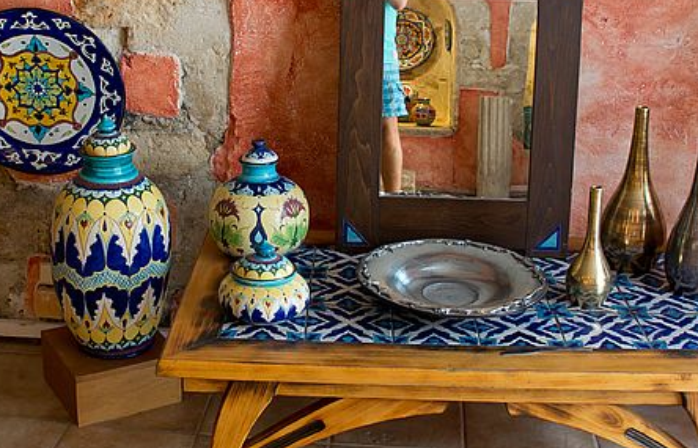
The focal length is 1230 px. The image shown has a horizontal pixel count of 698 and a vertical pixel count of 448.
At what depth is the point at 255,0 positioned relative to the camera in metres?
2.78

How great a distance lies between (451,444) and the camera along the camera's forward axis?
272 centimetres

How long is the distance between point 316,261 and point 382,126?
34cm

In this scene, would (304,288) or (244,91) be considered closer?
(304,288)

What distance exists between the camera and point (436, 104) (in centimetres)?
271

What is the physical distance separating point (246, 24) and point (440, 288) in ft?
2.50

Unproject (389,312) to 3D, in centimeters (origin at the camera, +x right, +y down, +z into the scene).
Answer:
(8, 17, 244)

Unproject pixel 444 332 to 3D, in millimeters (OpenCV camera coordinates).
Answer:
(179, 205, 2354)

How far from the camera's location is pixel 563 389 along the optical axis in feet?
7.38

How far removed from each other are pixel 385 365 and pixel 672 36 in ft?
3.56

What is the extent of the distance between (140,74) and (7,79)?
0.32 metres

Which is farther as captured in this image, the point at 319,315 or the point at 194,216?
the point at 194,216

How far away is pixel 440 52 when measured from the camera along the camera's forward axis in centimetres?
270

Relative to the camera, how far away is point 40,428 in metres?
2.73

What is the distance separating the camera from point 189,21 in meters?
2.81

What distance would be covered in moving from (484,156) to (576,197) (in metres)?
0.31

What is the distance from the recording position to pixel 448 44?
269 centimetres

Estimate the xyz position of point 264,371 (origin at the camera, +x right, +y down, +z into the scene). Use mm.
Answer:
(-153, 267, 2235)

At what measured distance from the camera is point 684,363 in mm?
2253

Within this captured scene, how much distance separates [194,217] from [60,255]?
1.58 ft
